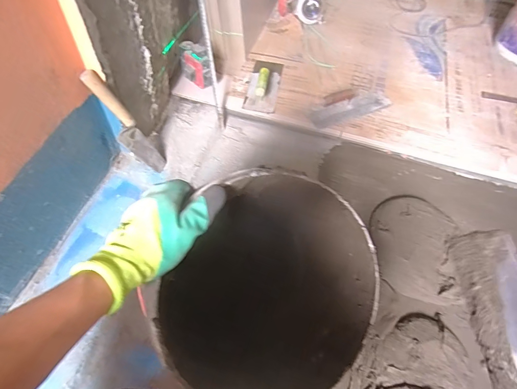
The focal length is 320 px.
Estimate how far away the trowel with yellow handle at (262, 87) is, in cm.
111.7
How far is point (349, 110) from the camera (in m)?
1.012
